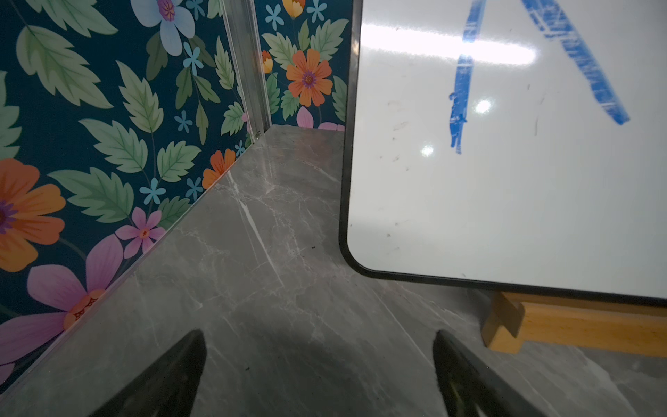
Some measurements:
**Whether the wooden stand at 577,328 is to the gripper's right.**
Yes.

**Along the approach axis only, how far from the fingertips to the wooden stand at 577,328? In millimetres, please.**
Roughly 20 mm.

